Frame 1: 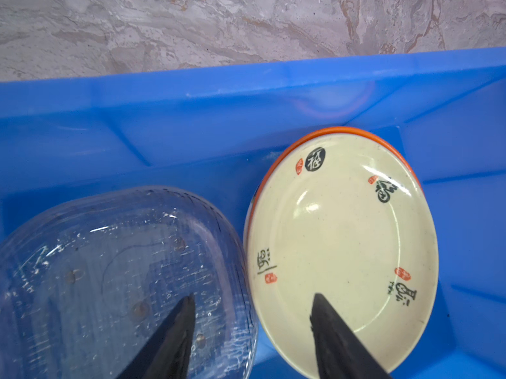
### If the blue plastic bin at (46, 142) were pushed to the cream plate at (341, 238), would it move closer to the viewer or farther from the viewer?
Farther

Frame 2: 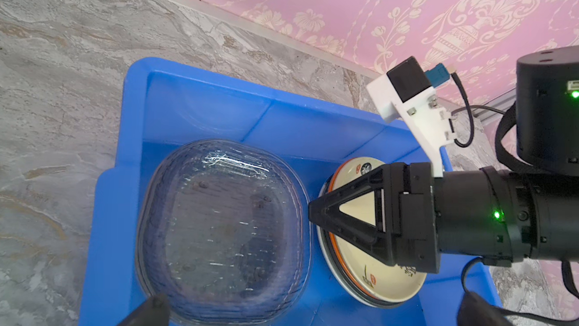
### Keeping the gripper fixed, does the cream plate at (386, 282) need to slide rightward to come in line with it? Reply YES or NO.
NO

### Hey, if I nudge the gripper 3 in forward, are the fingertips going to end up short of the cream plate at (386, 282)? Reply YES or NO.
YES

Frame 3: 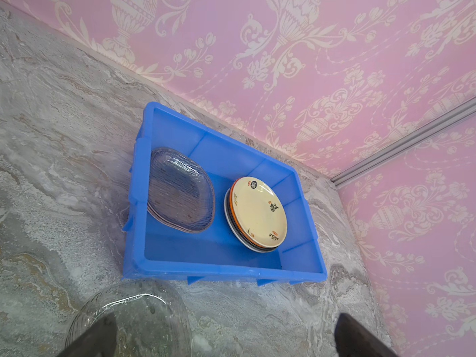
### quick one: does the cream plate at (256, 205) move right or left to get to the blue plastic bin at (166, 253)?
Left

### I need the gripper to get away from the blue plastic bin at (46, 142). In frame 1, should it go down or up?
Down

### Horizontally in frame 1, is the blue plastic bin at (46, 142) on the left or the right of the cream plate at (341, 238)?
Left

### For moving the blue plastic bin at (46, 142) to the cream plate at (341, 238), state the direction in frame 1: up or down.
Down

